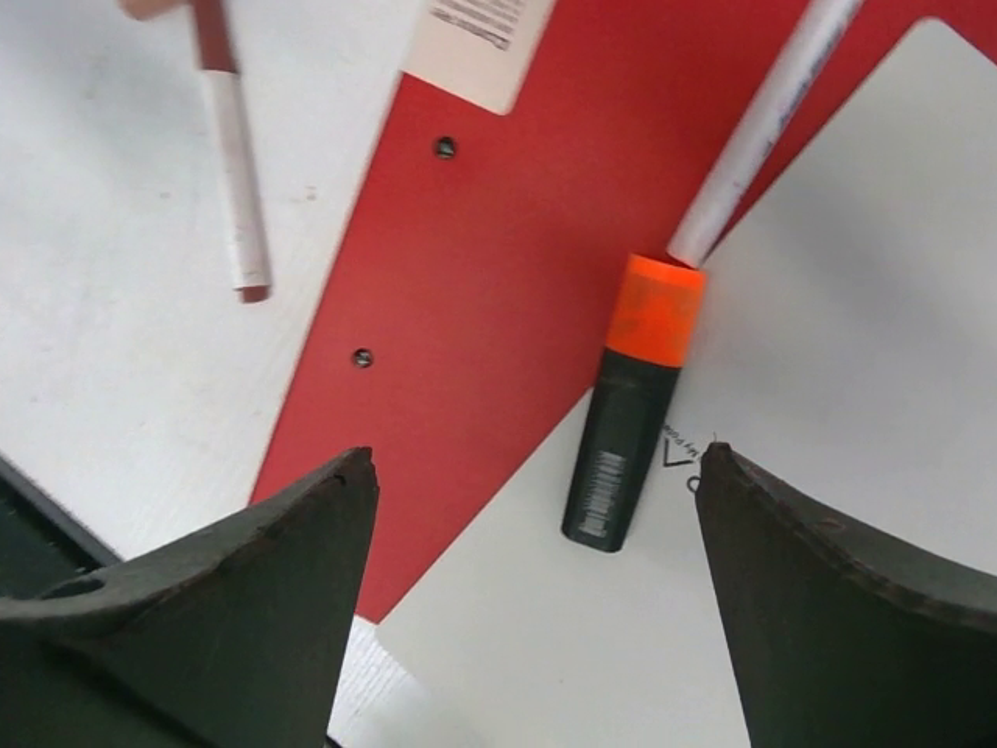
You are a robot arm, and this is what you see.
Which way should the end effector shift to line up with the orange-capped highlighter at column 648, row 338, left or right? Compared with the jaws, the orange-capped highlighter is off to the right.
fingertips to the orange cap under 2 inches? Reply YES or NO. NO.
Which way is the red cover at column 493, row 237 from the gripper, left or right? Aligning the TCP with the red cover requires a shift to the left.
how much further forward from the gripper tips to the orange-capped highlighter The forward distance from the fingertips along the tool axis to the orange-capped highlighter is 2.8 inches.
